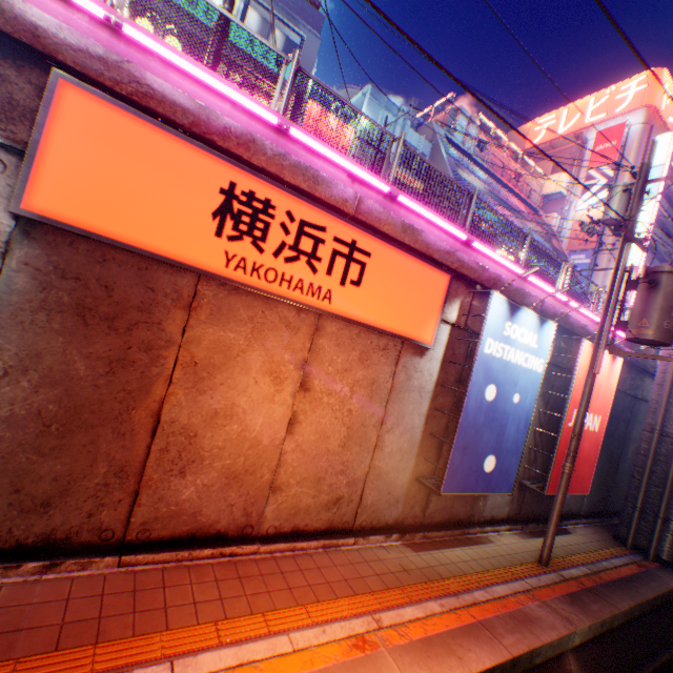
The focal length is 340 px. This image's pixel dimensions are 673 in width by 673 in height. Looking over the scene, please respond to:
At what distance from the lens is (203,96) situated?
486cm

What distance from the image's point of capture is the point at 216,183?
4.65 m

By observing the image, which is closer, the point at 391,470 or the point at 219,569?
the point at 219,569

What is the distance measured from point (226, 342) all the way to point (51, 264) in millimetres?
2259

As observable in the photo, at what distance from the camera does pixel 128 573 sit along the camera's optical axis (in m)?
4.54

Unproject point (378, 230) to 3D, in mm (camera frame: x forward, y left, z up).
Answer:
(6086, -751, 1911)

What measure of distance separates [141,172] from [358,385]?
15.4 feet

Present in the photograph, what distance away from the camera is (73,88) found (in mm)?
3801

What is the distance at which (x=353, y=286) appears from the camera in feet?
19.5

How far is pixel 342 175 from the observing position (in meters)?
6.11

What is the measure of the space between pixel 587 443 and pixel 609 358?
2.63m

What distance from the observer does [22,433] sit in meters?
4.04

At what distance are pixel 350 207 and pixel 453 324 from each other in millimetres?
3586

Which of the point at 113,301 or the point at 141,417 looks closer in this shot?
the point at 113,301

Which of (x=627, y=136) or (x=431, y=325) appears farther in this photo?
(x=627, y=136)

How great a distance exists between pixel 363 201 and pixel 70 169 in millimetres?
4021

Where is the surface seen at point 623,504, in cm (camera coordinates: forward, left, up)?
(1121, -955, -559)

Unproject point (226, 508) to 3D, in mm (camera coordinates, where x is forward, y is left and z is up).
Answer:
(5410, 1767, -2764)

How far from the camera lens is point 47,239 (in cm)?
395

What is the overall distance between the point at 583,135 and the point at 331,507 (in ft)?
153

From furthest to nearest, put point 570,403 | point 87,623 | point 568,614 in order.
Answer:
point 570,403 → point 568,614 → point 87,623

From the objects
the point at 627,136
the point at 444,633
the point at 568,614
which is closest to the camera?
the point at 444,633

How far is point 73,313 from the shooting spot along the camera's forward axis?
163 inches
